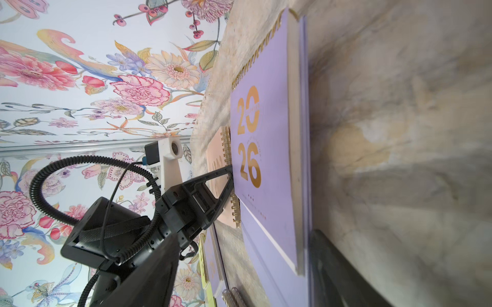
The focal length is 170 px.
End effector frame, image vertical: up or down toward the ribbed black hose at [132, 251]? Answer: Down.
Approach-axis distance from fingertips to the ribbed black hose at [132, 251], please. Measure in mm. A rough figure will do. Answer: Approx. 74 mm.
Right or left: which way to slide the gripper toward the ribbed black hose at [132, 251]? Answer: Left.
